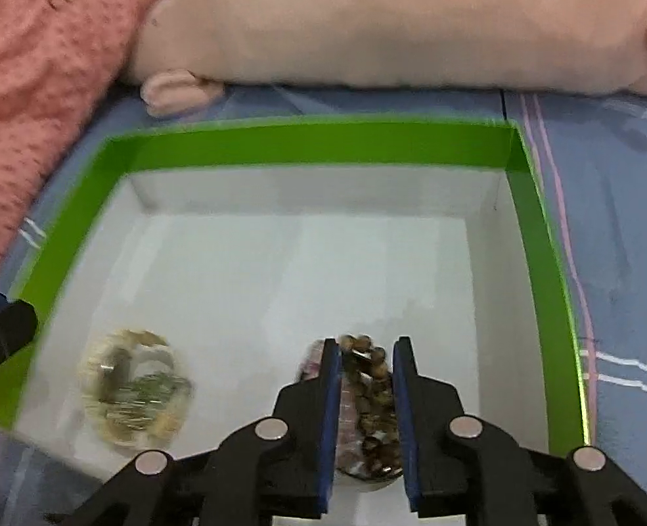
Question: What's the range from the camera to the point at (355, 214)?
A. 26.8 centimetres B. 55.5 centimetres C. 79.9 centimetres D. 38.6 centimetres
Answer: A. 26.8 centimetres

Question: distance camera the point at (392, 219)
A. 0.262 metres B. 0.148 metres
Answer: A. 0.262 metres

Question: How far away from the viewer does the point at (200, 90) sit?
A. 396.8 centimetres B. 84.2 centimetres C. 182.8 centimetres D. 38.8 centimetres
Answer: D. 38.8 centimetres

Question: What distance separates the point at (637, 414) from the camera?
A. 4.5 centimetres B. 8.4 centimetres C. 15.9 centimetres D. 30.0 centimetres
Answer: C. 15.9 centimetres

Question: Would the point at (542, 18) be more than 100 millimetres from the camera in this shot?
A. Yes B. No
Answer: A. Yes

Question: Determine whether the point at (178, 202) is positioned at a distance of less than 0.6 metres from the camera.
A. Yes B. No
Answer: A. Yes

